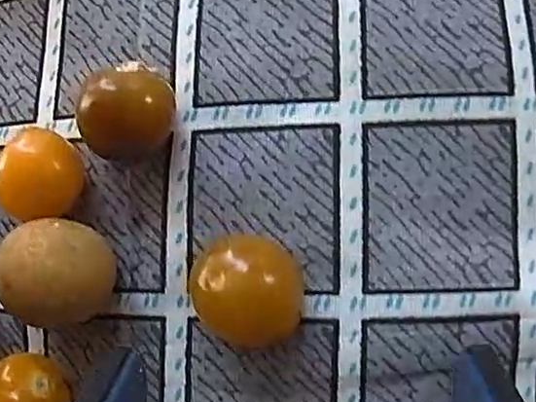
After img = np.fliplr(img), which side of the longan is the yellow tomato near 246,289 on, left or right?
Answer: Left
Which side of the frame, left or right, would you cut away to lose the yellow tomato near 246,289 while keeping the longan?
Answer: Right
